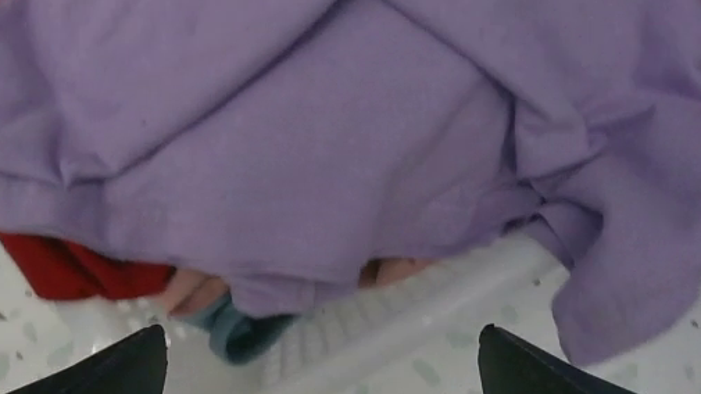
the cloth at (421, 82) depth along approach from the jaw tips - 10.0 cm
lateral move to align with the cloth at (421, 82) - 3.6 cm right
